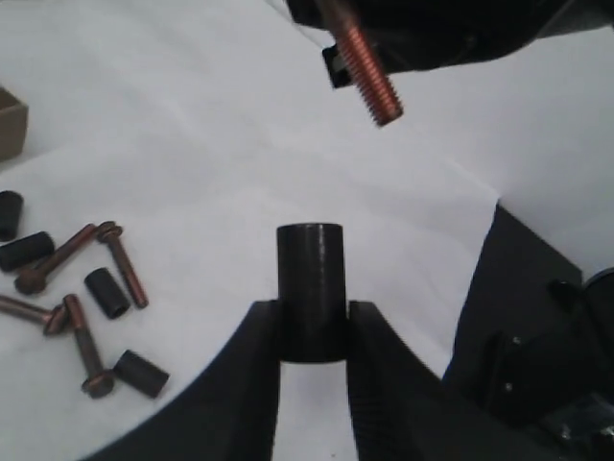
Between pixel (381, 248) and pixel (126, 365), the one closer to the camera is pixel (126, 365).
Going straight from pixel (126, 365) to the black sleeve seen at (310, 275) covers 24 centimeters.
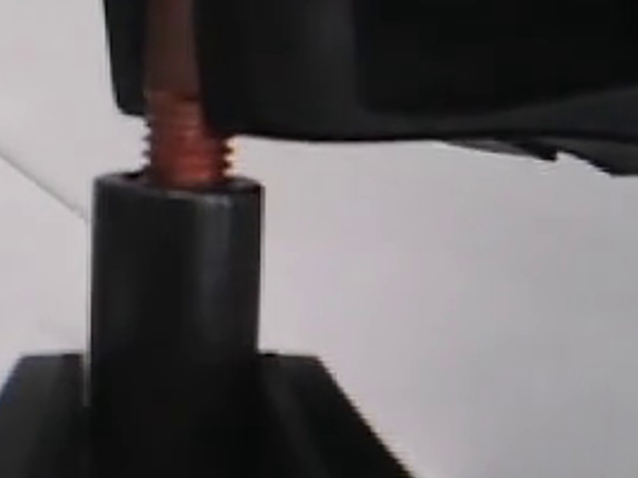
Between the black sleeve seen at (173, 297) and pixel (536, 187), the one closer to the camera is the black sleeve seen at (173, 297).
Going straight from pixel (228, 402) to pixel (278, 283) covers 65 centimeters.
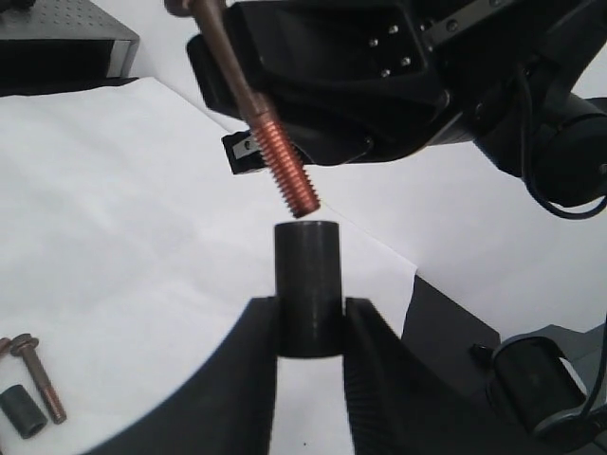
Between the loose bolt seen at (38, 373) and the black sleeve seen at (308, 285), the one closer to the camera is the black sleeve.
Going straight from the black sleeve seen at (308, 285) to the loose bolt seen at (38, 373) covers 32 centimeters.
